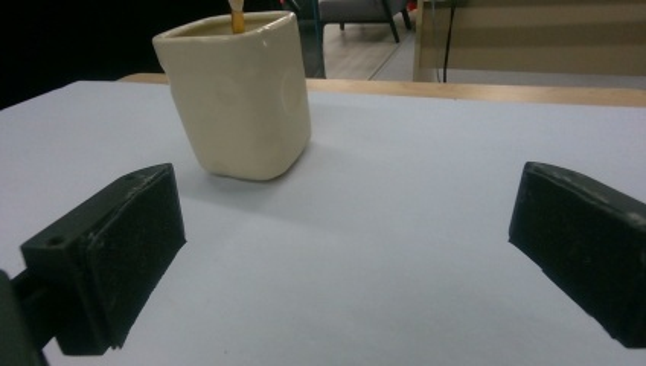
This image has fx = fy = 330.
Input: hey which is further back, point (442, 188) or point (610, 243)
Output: point (442, 188)
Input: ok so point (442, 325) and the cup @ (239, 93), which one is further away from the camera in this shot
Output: cup @ (239, 93)
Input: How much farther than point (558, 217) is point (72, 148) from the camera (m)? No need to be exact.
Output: 0.28
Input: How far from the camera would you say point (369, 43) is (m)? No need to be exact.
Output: 3.26
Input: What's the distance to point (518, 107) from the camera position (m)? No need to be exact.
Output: 0.31
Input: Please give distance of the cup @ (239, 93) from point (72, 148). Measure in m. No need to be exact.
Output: 0.26
